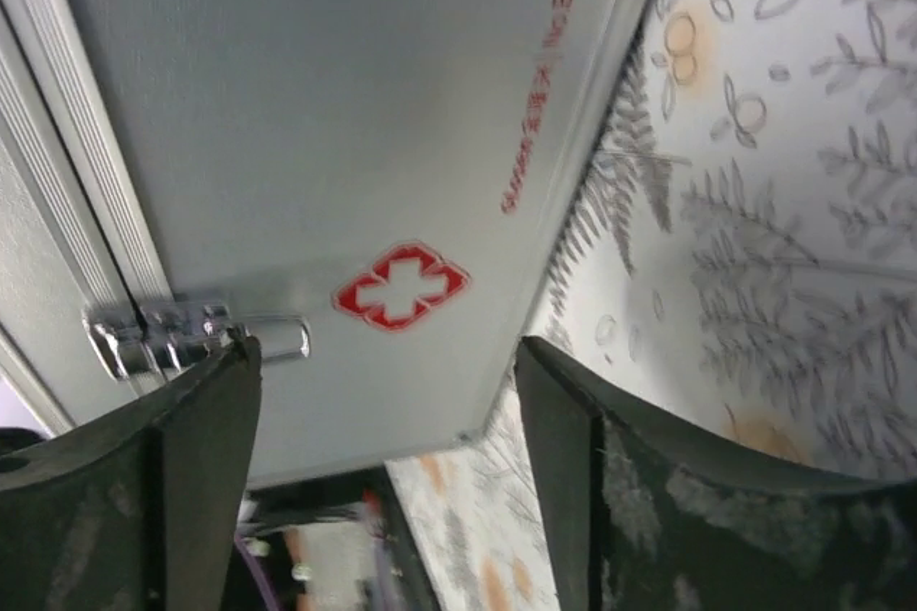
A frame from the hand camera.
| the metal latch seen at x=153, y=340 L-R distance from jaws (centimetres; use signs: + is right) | -6.0 |
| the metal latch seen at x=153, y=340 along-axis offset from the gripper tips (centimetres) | 0.6 |
